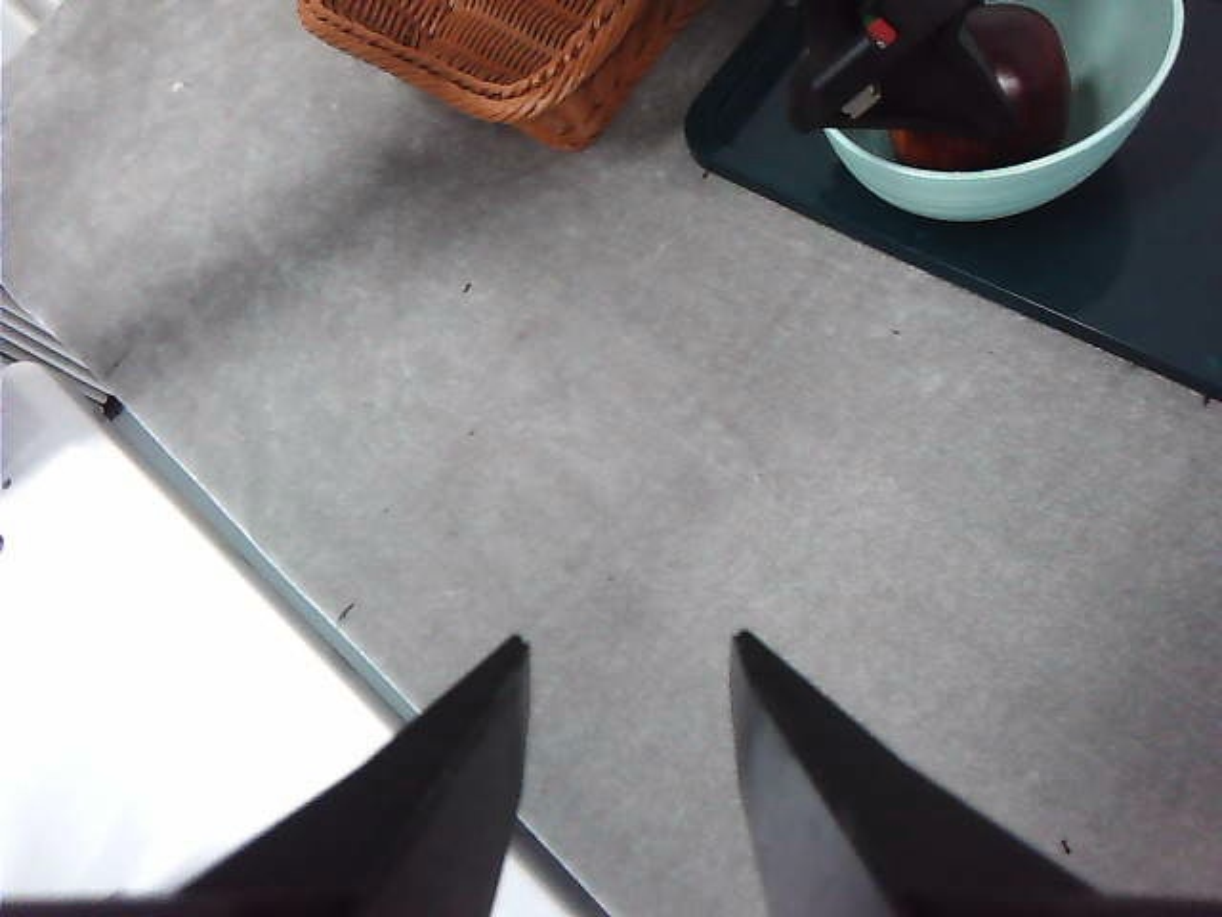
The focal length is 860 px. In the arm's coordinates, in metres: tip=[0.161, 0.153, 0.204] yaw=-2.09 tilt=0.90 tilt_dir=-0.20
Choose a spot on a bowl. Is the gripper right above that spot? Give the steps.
Bowl: pixel (1127, 117)
Going straight down, the gripper lands at: (831, 792)
Error right in the image ≈ 0.117 m
Error up in the image ≈ 0.183 m
Image right, in the arm's axes = (cos(yaw), sin(yaw)) = (cos(-2.09), sin(-2.09)) = (-0.496, -0.868)
Image up, in the arm's axes = (-sin(yaw), cos(yaw)) = (0.868, -0.496)
Move = error right · image right + error up · image up = 0.117 · (-0.496, -0.868) + 0.183 · (0.868, -0.496) = (0.101, -0.192) m
New position = tip + move = (0.161, 0.153) + (0.101, -0.192) = (0.262, -0.039) m
Length of the move = √(0.101² + (-0.192)²) = 0.217 m
Lined up (within 0.02 m)? 0.217 ≥ 0.02, so no
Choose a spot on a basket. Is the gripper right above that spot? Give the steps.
Basket: pixel (495, 48)
Going straight down, the gripper lands at: (831, 792)
Error right in the image ≈ -0.134 m
Error up in the image ≈ 0.364 m
Image right, in the arm's axes = (cos(yaw), sin(yaw)) = (cos(-2.09), sin(-2.09)) = (-0.496, -0.868)
Image up, in the arm's axes = (-sin(yaw), cos(yaw)) = (0.868, -0.496)
Move = error right · image right + error up · image up = -0.134 · (-0.496, -0.868) + 0.364 · (0.868, -0.496) = (0.382, -0.064) m
New position = tip + move = (0.161, 0.153) + (0.382, -0.064) = (0.543, 0.089) m
Length of the move = √(0.382² + (-0.064)²) = 0.387 m
Lined up (within 0.02 m)? 0.387 ≥ 0.02, so no
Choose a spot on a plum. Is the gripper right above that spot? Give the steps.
Plum: pixel (1022, 67)
Going straight down, the gripper lands at: (831, 792)
Error right in the image ≈ 0.092 m
Error up in the image ≈ 0.215 m
Image right, in the arm's axes = (cos(yaw), sin(yaw)) = (cos(-2.09), sin(-2.09)) = (-0.496, -0.868)
Image up, in the arm's axes = (-sin(yaw), cos(yaw)) = (0.868, -0.496)
Move = error right · image right + error up · image up = 0.092 · (-0.496, -0.868) + 0.215 · (0.868, -0.496) = (0.141, -0.186) m
New position = tip + move = (0.161, 0.153) + (0.141, -0.186) = (0.302, -0.033) m
Length of the move = √(0.141² + (-0.186)²) = 0.233 m
Lined up (within 0.02 m)? 0.233 ≥ 0.02, so no
